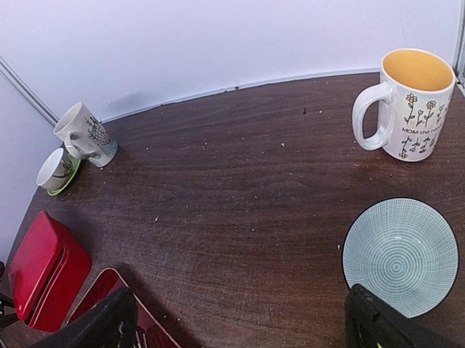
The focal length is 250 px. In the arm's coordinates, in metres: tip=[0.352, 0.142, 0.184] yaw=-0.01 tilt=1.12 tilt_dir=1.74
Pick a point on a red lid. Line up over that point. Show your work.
Red lid: pixel (38, 257)
Going straight down, the gripper lands at: (298, 321)
Offset right in the image ≈ -0.411 m
Offset up in the image ≈ 0.070 m
Image right, in the arm's axes = (cos(yaw), sin(yaw)) = (cos(-0.01), sin(-0.01)) = (1.000, -0.010)
Image up, in the arm's axes = (-sin(yaw), cos(yaw)) = (0.010, 1.000)
Move = offset right * image right + offset up * image up = -0.411 * (1.000, -0.010) + 0.070 * (0.010, 1.000) = (-0.410, 0.074) m
New position = tip + move = (0.352, 0.142) + (-0.410, 0.074) = (-0.058, 0.216) m
Length of the move = sqrt((-0.410)^2 + 0.074^2) = 0.417 m
Already lined up (within 0.02 m)? 0.417 >= 0.02, so no
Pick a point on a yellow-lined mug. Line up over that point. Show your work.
Yellow-lined mug: pixel (414, 90)
Going straight down, the gripper lands at: (298, 321)
Offset right in the image ≈ 0.161 m
Offset up in the image ≈ 0.159 m
Image right, in the arm's axes = (cos(yaw), sin(yaw)) = (cos(-0.01), sin(-0.01)) = (1.000, -0.010)
Image up, in the arm's axes = (-sin(yaw), cos(yaw)) = (0.010, 1.000)
Move = offset right * image right + offset up * image up = 0.161 * (1.000, -0.010) + 0.159 * (0.010, 1.000) = (0.163, 0.157) m
New position = tip + move = (0.352, 0.142) + (0.163, 0.157) = (0.515, 0.299) m
Length of the move = sqrt(0.163^2 + 0.157^2) = 0.226 m
Already lined up (within 0.02 m)? 0.226 >= 0.02, so no
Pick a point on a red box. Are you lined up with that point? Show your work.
Red box: pixel (49, 268)
Going straight down, the gripper lands at: (298, 321)
Offset right in the image ≈ -0.362 m
Offset up in the image ≈ 0.050 m
Image right, in the arm's axes = (cos(yaw), sin(yaw)) = (cos(-0.01), sin(-0.01)) = (1.000, -0.010)
Image up, in the arm's axes = (-sin(yaw), cos(yaw)) = (0.010, 1.000)
Move = offset right * image right + offset up * image up = -0.362 * (1.000, -0.010) + 0.050 * (0.010, 1.000) = (-0.361, 0.054) m
New position = tip + move = (0.352, 0.142) + (-0.361, 0.054) = (-0.009, 0.196) m
Length of the move = sqrt((-0.361)^2 + 0.054^2) = 0.365 m
Lined up (within 0.02 m)? 0.365 >= 0.02, so no
